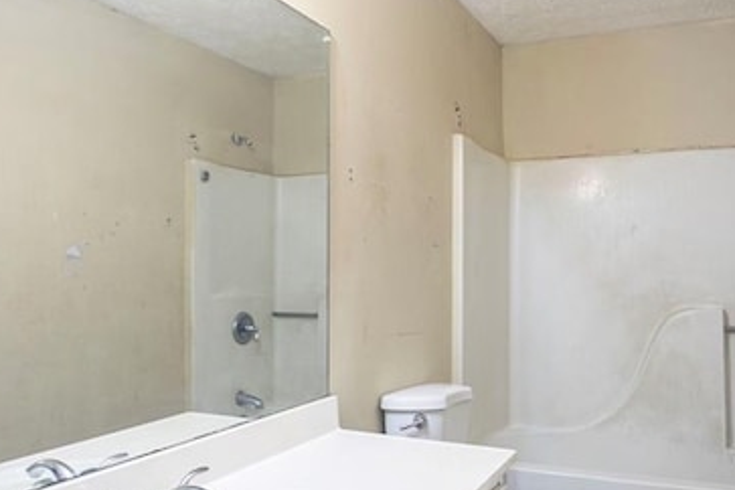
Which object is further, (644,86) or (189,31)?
(644,86)

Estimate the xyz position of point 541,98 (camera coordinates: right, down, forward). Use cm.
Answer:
(86, -72, 304)

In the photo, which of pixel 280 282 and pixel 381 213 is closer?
pixel 280 282

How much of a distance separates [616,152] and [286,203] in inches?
74.3

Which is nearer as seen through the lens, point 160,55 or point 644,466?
point 160,55

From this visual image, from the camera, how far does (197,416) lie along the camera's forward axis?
1.34m

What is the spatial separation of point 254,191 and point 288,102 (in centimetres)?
26

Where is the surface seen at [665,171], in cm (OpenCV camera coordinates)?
(137, -34, 279)

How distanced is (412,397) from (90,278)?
1082 millimetres

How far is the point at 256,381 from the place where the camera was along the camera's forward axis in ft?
5.02

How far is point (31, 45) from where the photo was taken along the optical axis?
1.08 metres

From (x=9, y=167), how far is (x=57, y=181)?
8 cm

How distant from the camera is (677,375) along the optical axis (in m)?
2.71

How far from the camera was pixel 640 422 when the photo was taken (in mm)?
2761

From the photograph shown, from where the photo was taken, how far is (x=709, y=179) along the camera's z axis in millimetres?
2712

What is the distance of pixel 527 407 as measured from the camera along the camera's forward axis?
298cm

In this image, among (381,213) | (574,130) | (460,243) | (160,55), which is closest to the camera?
(160,55)

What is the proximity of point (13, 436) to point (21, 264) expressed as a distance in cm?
27

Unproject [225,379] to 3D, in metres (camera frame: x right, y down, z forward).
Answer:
(-0.32, 0.31, 1.45)

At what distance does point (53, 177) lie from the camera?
3.63 feet

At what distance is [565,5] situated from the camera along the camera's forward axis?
2.60 m

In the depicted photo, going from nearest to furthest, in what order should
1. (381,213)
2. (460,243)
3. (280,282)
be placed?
(280,282) < (381,213) < (460,243)

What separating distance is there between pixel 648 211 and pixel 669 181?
0.54ft
